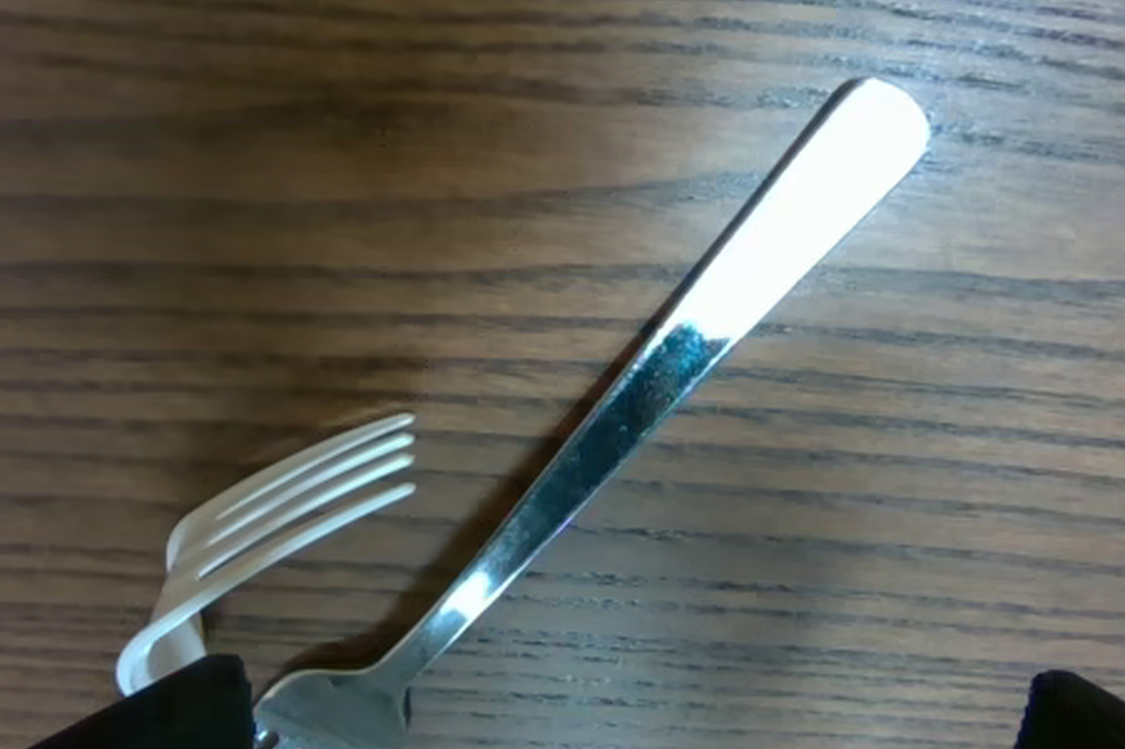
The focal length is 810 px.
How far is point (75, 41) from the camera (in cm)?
10.5
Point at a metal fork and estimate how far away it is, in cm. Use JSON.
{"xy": [329, 715], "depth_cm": 13.9}
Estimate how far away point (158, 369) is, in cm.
12.0
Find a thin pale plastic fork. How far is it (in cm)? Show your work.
Pixel: (314, 493)
Endpoints: (152, 619), (411, 417)
Span in pixels = sqrt((411 - 152)**2 + (619 - 417)**2) = 328 px
True span ~ 5.0 cm
Depth = focal length * true span / span in pixels = 810 * 5.0 / 328 = 12.3 cm
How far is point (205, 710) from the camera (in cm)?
8.5
